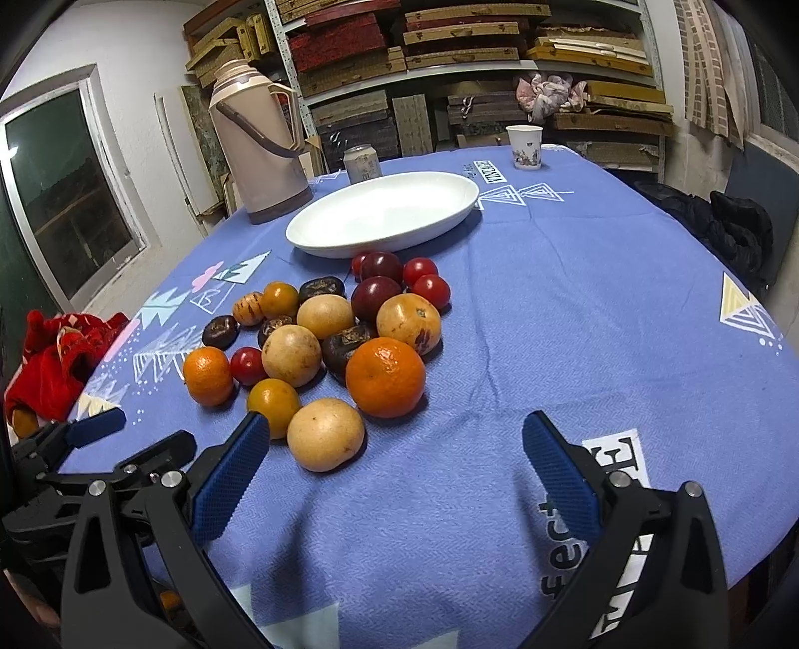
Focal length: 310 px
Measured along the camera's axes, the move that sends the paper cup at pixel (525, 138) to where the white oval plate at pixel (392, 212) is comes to 0.242 metres to the left, 0.182 metres down and 0.027 metres back.
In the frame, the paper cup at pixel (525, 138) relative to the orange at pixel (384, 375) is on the right.
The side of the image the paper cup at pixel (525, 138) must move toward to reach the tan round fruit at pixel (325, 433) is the left.
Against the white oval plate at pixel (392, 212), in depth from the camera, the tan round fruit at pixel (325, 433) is closer.
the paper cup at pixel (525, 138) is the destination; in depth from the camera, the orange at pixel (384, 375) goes farther
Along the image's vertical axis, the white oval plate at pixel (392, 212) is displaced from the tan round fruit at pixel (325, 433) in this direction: up.
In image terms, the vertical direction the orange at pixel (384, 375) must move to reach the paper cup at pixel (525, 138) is up.
